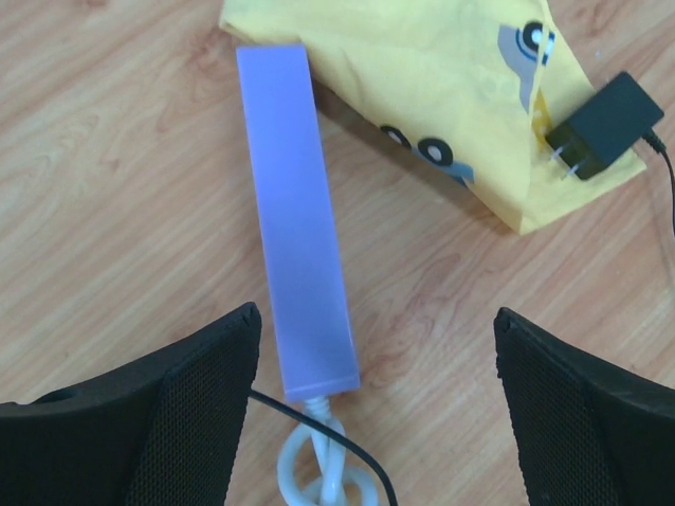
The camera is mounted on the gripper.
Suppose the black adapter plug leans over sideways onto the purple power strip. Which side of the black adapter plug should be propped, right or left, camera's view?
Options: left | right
left

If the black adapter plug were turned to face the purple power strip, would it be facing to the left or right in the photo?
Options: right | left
left

